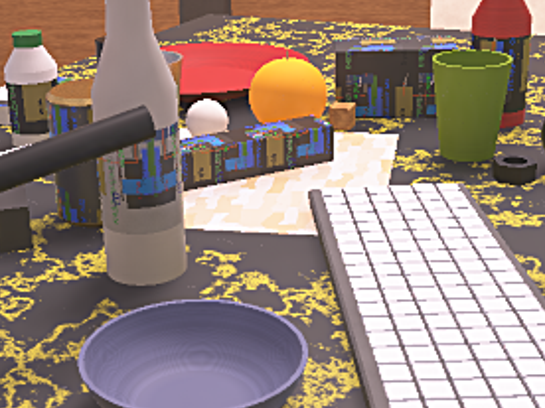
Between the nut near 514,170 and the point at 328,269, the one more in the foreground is the point at 328,269.
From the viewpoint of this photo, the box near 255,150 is 36 inches away.
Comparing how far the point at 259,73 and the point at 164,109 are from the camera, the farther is the point at 259,73.
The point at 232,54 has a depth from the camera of 52 inches.
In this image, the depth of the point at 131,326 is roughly 23 inches.
